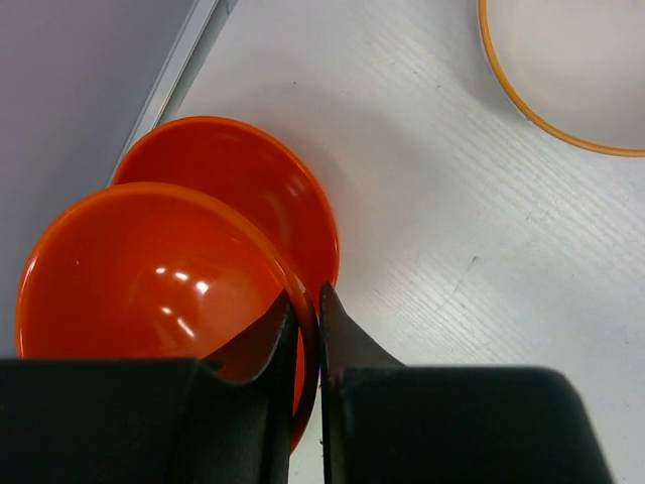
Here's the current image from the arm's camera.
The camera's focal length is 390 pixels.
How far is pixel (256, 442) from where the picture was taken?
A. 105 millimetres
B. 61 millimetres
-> B
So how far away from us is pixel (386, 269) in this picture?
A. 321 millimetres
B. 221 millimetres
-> B
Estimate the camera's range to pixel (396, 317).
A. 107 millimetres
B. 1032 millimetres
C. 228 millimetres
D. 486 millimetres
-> C
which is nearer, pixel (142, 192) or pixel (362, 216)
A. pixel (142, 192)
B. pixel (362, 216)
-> A
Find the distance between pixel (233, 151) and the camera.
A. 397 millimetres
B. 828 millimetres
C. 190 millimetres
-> C
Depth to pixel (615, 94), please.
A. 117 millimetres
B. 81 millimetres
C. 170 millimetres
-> C
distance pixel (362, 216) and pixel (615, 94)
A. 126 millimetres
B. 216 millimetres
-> A
